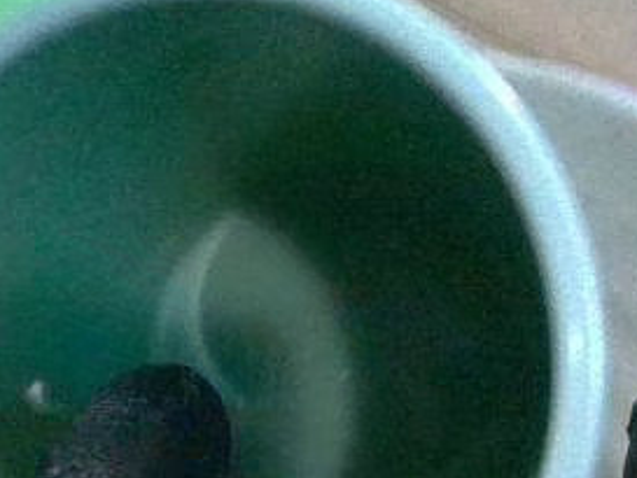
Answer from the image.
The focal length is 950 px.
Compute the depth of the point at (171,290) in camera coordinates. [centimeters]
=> 14.5 cm
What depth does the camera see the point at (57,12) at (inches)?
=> 3.9 in
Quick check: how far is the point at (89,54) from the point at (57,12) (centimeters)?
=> 0.6 cm
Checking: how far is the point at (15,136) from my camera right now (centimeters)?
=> 10.9 cm
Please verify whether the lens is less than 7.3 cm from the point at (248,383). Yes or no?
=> no
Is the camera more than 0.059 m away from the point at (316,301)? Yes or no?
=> yes
